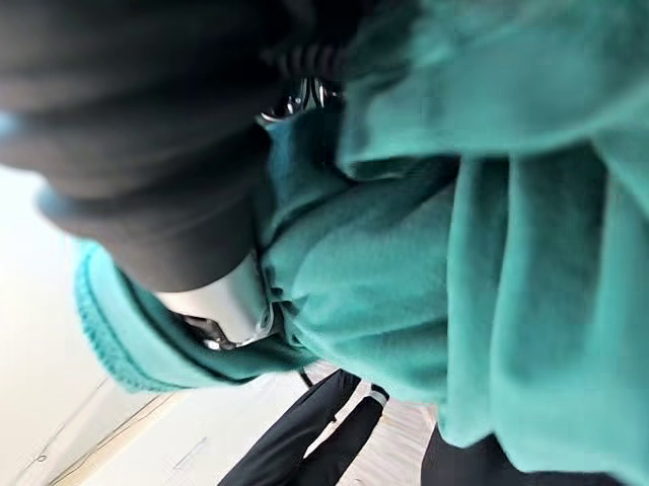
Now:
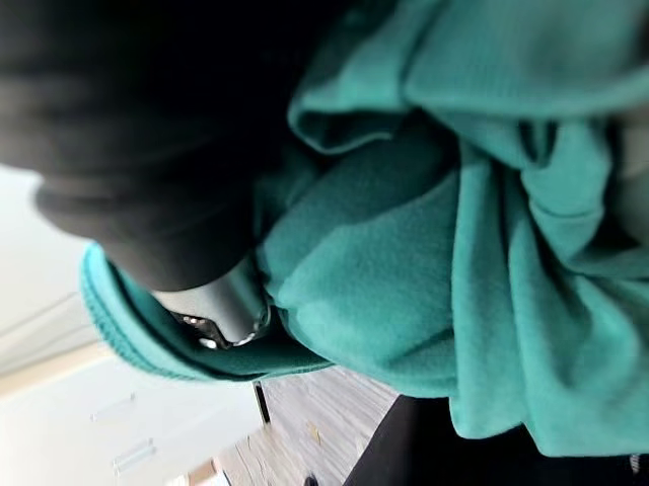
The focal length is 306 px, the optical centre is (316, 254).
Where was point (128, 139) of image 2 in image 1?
on the gripper
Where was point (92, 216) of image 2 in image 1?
on the gripper
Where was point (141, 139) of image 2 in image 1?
on the gripper
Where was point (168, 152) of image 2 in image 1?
on the gripper
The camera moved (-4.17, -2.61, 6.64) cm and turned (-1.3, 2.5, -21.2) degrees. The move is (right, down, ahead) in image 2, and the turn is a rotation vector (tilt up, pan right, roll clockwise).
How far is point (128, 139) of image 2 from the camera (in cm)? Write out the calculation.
Match in image 1: it moves with the camera, so can't triangulate
Estimated depth ≈ 6.2 cm
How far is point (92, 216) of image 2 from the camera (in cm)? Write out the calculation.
Match in image 1: it moves with the camera, so can't triangulate
Estimated depth ≈ 7.6 cm
